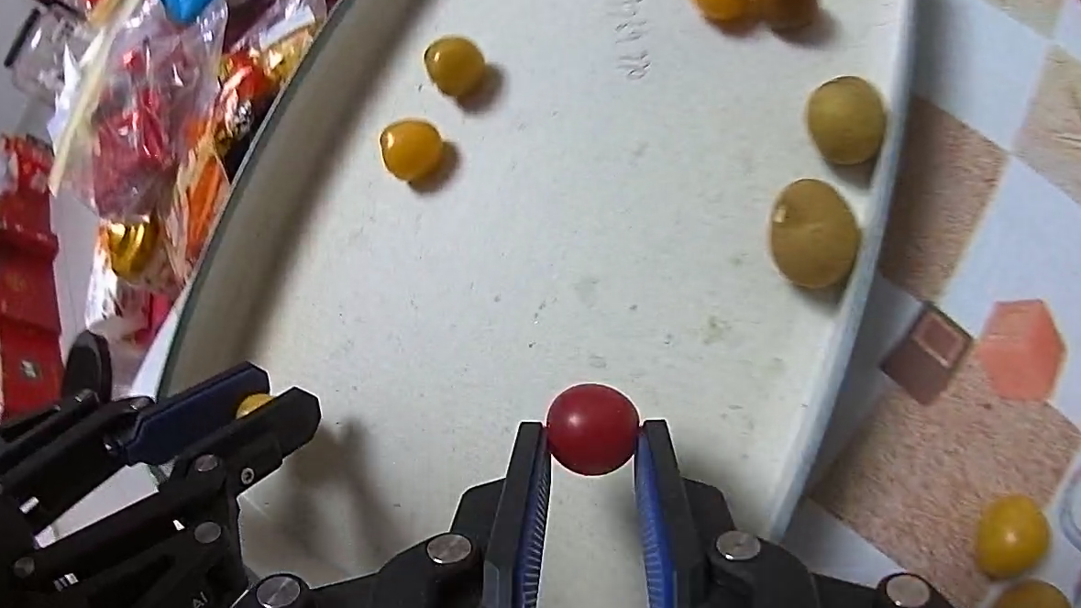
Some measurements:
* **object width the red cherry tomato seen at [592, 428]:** 0.020 m.
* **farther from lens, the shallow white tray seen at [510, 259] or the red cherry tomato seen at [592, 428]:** The shallow white tray.
